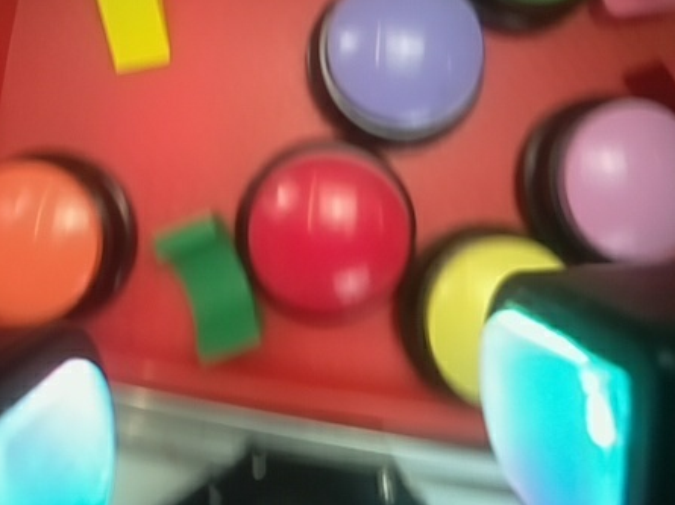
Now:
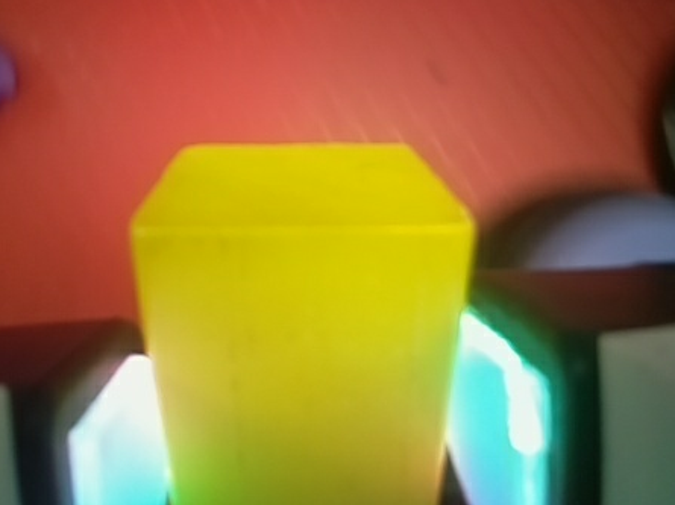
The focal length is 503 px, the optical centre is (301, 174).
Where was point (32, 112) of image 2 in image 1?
out of view
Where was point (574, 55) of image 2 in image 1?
out of view
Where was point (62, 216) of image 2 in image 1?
[94, 15]
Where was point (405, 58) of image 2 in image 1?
out of view
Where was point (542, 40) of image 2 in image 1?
out of view
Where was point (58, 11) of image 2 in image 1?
out of view
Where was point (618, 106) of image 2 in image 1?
out of view
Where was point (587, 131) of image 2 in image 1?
out of view
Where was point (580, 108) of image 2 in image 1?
out of view
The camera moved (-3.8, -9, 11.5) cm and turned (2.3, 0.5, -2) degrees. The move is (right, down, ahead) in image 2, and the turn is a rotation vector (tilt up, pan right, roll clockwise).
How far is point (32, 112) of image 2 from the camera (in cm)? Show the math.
In image 1: out of view, so can't triangulate
Depth by eye ≈ 14.8 cm
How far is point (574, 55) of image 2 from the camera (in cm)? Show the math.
In image 1: out of view, so can't triangulate
Depth by eye ≈ 14.9 cm
